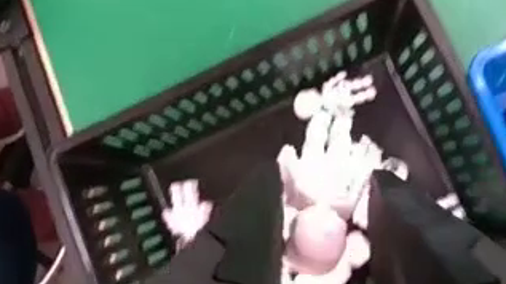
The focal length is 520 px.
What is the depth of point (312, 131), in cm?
22.1
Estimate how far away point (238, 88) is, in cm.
20.4
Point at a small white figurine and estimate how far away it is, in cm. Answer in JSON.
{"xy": [185, 216], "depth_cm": 22.9}
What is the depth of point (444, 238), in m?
0.07
